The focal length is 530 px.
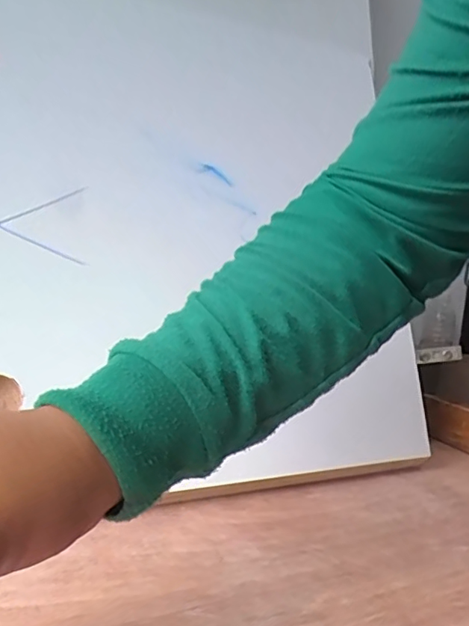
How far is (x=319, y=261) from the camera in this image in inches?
11.59

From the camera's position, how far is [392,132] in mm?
296

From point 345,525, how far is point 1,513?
12.21 inches

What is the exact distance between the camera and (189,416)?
233 millimetres

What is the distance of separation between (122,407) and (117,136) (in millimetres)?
321

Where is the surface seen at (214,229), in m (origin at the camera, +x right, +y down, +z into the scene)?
(-0.023, -0.095, 0.681)

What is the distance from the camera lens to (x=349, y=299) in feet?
0.954

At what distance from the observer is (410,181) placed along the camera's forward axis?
29.5 centimetres

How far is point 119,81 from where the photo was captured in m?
0.445

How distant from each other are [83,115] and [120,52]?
59mm

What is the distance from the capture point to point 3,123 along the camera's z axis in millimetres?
319

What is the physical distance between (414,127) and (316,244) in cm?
7.4

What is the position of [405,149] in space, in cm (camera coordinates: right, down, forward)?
(8.9, -8.1, 29.2)

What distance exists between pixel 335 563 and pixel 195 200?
430 millimetres

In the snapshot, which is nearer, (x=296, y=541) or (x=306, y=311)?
(x=306, y=311)

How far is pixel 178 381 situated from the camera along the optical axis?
0.233 m

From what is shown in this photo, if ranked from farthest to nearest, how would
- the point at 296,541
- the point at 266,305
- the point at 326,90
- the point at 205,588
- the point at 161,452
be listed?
the point at 326,90, the point at 296,541, the point at 205,588, the point at 266,305, the point at 161,452

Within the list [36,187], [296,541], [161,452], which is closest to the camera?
[161,452]

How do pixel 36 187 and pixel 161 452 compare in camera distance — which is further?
pixel 36 187

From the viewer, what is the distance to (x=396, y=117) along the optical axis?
0.292 m

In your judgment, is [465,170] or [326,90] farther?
[326,90]

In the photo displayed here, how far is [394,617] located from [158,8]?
0.496m

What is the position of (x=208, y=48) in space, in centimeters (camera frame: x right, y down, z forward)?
(-2.4, -25.2, 58.0)
